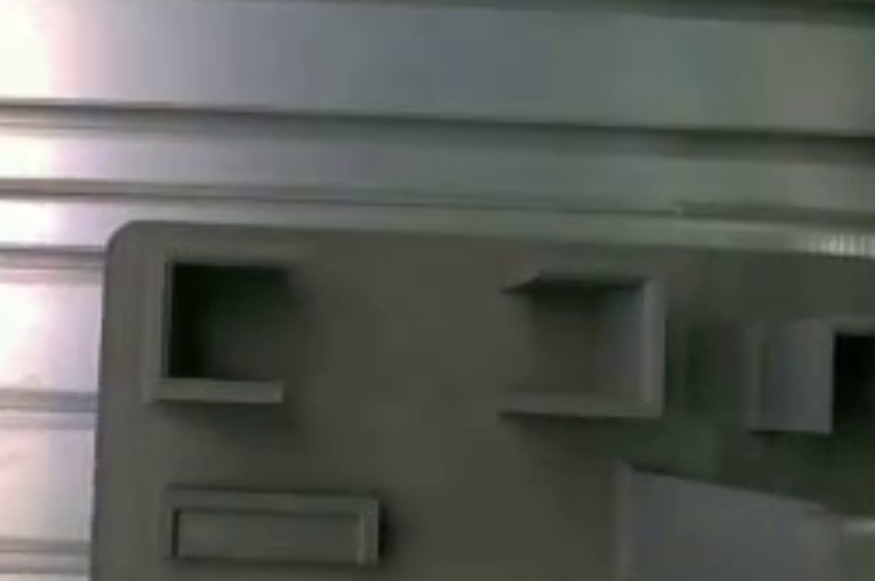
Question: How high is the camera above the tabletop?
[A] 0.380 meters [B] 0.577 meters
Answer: [A]

